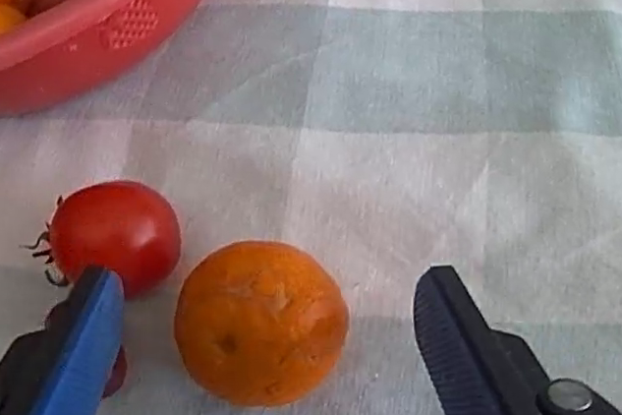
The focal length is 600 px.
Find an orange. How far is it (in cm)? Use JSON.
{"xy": [262, 323], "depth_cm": 11.4}
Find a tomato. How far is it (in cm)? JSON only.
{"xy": [114, 236], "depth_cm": 13.9}
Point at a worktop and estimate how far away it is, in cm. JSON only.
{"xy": [604, 52], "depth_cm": 16.8}
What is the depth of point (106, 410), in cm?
13.5
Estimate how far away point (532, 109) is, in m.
0.162
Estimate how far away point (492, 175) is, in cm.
15.3
